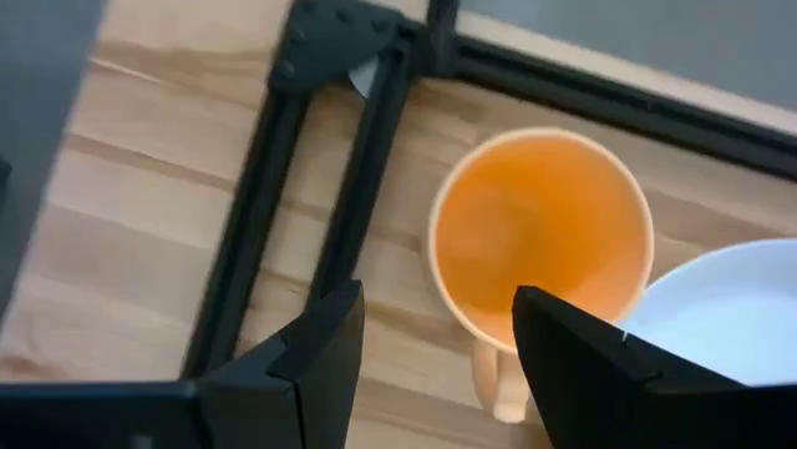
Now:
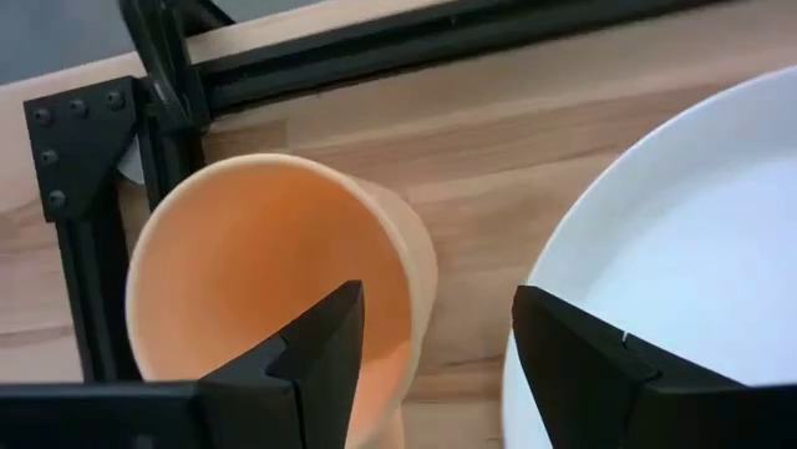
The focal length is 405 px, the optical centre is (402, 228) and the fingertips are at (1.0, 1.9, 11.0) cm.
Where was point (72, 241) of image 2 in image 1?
[277, 112]
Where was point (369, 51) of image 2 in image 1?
[578, 93]
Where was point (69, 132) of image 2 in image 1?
[325, 26]
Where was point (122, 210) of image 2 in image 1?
[311, 106]
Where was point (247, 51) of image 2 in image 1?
[494, 43]
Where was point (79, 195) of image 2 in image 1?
[307, 76]
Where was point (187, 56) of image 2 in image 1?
[455, 22]
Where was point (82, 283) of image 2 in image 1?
[265, 153]
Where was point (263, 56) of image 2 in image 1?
[505, 54]
